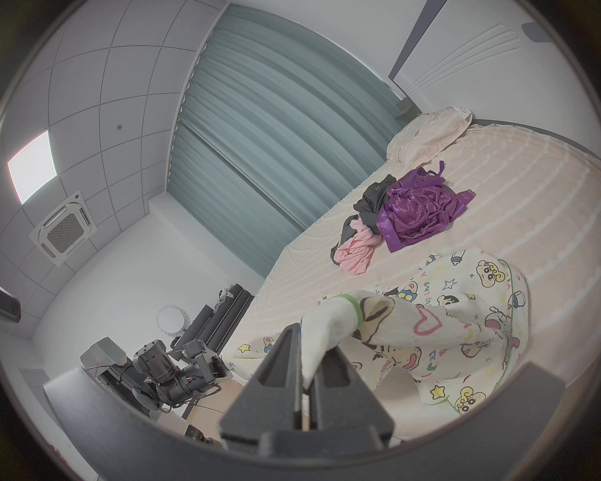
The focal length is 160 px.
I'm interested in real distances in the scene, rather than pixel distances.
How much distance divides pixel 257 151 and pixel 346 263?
1726 millimetres

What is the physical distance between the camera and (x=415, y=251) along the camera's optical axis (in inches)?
14.77

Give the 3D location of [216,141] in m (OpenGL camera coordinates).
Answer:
(-1.076, 1.287, -1.755)

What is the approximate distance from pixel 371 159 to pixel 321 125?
58.7cm

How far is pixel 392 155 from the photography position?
94.7 cm

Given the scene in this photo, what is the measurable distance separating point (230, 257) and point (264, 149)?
2.099 metres

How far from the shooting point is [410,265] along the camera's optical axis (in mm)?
363

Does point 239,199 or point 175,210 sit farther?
point 175,210

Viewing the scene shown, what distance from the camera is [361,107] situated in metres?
1.182

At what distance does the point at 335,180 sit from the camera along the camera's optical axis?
5.346 ft

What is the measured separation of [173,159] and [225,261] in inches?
82.06

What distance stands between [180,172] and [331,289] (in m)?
3.075

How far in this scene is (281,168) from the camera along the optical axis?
174.1 centimetres

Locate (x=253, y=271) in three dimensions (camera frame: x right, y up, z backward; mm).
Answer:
(-924, -605, -3129)

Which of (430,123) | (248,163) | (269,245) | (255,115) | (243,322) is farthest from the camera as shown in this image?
(269,245)

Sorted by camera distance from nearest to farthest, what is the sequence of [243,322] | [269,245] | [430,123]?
1. [430,123]
2. [243,322]
3. [269,245]

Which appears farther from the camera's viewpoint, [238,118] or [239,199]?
[239,199]

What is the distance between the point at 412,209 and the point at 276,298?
35.04 inches

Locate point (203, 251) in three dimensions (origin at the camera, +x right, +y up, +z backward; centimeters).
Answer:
(-177.2, -19.0, -270.6)

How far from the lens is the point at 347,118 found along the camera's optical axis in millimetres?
1259

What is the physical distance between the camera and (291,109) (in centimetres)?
132.5

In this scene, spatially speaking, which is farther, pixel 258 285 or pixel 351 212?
pixel 258 285

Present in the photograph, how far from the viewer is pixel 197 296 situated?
255.1 cm
